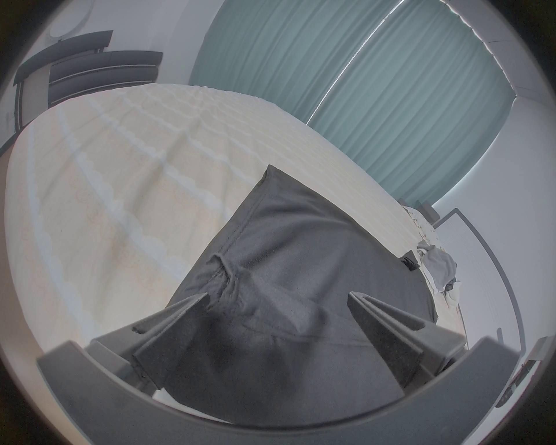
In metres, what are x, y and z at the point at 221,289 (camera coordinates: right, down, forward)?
(-0.043, 0.052, 0.107)

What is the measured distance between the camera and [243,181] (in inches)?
8.09

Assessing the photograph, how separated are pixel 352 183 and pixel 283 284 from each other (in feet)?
1.77

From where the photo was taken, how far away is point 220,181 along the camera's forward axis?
181 mm

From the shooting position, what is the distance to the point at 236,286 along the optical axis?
0.11 meters

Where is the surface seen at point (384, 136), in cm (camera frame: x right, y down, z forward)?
(105.5, -84.5, 115.6)

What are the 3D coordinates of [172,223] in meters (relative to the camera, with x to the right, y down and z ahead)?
(-0.093, 0.001, 0.119)

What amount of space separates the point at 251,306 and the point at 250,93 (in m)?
1.91

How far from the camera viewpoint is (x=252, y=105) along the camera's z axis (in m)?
0.62

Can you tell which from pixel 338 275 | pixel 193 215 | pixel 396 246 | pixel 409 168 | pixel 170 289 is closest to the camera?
pixel 170 289

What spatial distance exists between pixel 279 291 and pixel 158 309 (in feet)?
0.32

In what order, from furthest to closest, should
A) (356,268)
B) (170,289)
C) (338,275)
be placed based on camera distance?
(356,268) > (338,275) > (170,289)

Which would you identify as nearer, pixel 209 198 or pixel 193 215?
pixel 193 215

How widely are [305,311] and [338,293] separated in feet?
0.18

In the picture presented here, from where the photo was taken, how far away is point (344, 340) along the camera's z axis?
0.401ft

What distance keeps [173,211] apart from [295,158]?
1.063 feet

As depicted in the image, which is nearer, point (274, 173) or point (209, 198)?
point (209, 198)

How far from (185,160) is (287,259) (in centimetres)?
17.7

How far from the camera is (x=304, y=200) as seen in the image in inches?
9.48

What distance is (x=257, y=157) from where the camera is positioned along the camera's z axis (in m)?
0.27

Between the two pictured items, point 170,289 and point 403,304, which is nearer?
point 170,289

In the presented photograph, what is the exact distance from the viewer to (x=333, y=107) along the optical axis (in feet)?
3.84

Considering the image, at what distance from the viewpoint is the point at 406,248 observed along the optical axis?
0.45 m
